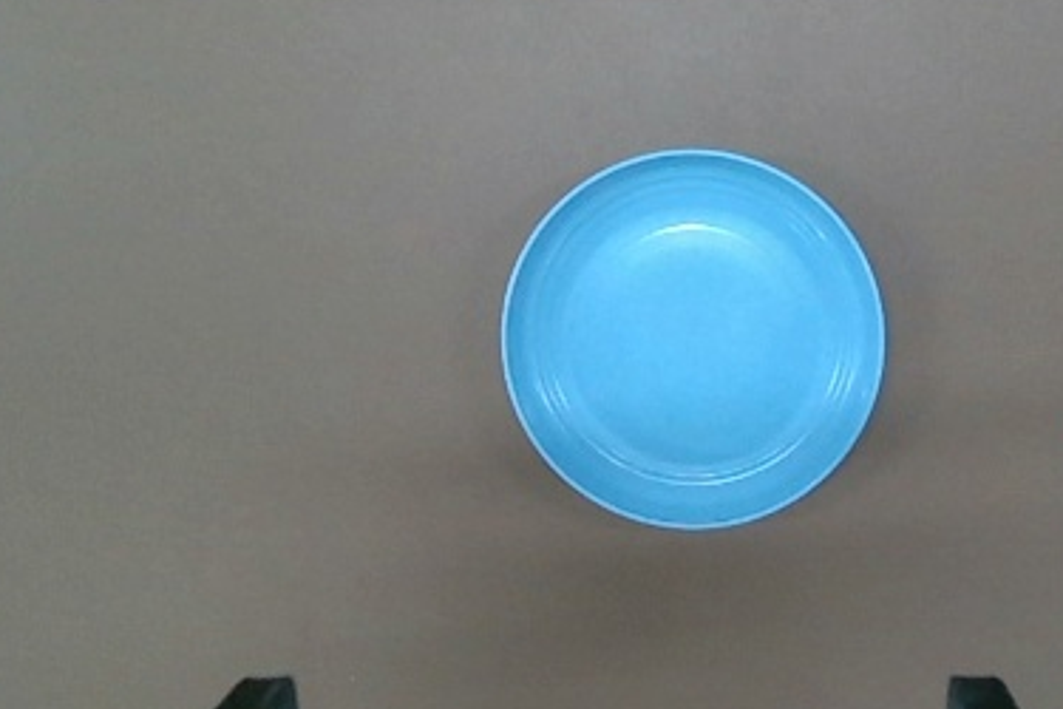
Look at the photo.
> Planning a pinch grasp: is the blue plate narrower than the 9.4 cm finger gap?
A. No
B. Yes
A
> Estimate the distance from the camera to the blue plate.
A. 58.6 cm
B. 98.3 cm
A
